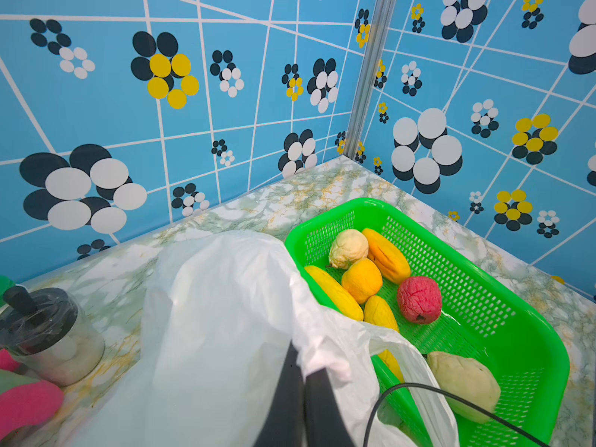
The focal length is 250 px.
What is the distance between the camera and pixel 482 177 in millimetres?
629

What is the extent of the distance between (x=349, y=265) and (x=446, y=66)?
1.742 feet

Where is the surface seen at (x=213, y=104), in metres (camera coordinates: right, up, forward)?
(-0.171, 0.228, 0.497)

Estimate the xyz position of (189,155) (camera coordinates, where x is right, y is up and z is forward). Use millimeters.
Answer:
(-226, 135, 523)

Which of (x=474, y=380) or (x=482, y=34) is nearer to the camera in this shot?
(x=474, y=380)

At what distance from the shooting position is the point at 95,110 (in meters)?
0.383

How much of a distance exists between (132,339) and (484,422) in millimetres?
484

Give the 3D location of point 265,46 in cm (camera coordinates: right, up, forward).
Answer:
(-6.7, 34.6, 50.1)

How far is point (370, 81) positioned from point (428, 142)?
246mm

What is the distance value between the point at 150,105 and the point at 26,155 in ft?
0.594

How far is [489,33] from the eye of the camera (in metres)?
0.516

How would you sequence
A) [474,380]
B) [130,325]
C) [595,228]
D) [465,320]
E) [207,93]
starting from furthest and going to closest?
[595,228] → [207,93] → [465,320] → [130,325] → [474,380]

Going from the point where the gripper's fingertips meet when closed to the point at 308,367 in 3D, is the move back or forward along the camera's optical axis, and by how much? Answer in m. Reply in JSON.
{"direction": "back", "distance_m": 0.019}

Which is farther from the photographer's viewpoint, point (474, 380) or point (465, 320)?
point (465, 320)

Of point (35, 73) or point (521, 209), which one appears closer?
point (35, 73)

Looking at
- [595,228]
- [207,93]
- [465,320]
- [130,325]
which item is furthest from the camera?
[595,228]

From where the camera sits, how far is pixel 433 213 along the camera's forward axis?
0.676 metres

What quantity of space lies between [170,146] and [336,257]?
0.380m

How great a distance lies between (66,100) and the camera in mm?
356

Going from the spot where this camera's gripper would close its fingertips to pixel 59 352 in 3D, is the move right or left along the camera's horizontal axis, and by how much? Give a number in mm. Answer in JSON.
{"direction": "left", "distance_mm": 270}

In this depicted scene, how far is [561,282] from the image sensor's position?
1.936ft

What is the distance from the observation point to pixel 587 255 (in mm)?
539

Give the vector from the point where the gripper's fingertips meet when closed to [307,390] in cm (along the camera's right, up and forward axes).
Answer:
(0.2, 0.2, -2.5)

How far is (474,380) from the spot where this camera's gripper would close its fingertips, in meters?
0.346

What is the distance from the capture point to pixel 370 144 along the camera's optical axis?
83.3 centimetres

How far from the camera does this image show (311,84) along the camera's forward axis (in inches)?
24.97

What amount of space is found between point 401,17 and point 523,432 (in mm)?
796
